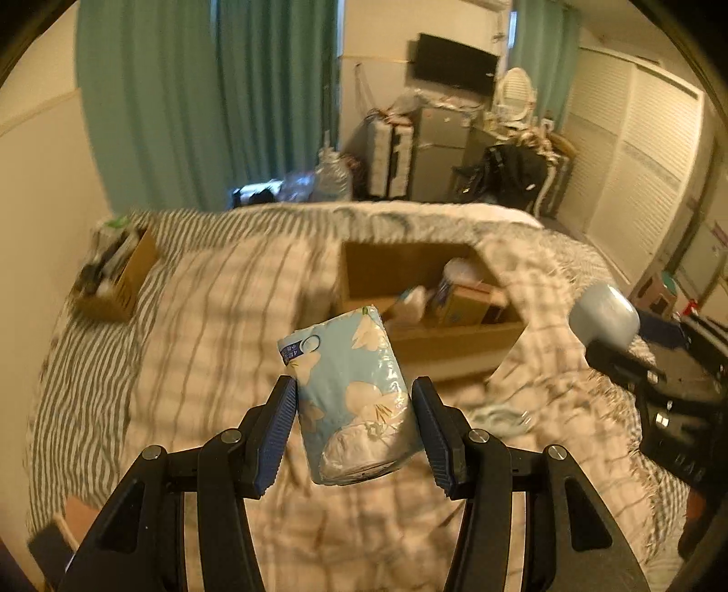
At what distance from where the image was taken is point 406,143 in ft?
5.57

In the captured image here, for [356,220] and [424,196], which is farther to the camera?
[424,196]

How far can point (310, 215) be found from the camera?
1.952 feet

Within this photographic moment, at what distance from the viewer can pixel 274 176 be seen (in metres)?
2.20

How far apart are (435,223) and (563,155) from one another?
238.8 cm

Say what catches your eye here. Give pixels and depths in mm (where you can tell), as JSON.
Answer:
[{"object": "earbud case", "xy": [603, 312]}, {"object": "blanket", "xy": [219, 319], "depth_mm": 379}, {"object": "light blue tissue pack", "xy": [348, 396], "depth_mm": 107}, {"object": "open cardboard box", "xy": [364, 269], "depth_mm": 432}]

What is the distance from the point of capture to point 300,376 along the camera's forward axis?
11.7 centimetres

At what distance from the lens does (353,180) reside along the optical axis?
198.4 centimetres

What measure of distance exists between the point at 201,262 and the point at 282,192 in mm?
1654

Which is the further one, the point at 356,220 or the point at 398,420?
the point at 356,220

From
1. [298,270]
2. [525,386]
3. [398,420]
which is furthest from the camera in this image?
[298,270]

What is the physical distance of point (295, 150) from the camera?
2.05m

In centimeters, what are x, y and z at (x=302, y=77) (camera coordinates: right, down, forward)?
(-39.0, -182.3, 158.8)

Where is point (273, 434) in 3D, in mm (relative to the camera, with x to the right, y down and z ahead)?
(-25, 38, 80)

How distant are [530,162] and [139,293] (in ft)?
5.70

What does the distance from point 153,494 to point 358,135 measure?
8.095ft

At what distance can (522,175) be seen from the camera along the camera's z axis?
3.844 feet

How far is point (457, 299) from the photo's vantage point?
0.34 metres
